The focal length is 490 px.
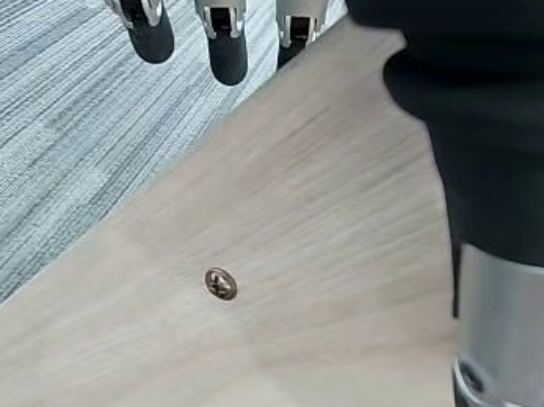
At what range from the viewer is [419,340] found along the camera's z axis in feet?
0.36

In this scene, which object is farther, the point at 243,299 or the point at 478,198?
the point at 243,299

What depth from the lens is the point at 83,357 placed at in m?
0.20

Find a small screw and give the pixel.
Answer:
(218,282)

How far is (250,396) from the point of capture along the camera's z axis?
159mm

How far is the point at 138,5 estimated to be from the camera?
16.3cm

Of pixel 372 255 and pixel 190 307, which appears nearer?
pixel 372 255

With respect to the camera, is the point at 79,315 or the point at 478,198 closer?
the point at 478,198

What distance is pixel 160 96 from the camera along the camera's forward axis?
39.96 inches

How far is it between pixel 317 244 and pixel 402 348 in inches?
1.21

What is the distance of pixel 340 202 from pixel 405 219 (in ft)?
0.04

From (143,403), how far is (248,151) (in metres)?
0.12

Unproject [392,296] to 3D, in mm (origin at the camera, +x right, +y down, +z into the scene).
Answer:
(26, 20, 107)

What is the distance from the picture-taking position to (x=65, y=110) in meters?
0.84

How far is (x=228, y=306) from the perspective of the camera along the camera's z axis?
141mm

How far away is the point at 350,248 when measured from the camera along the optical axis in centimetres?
10.6

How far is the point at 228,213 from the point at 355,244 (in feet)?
0.11

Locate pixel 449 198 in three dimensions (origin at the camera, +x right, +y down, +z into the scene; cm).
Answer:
(2.4, -0.1, 6.6)
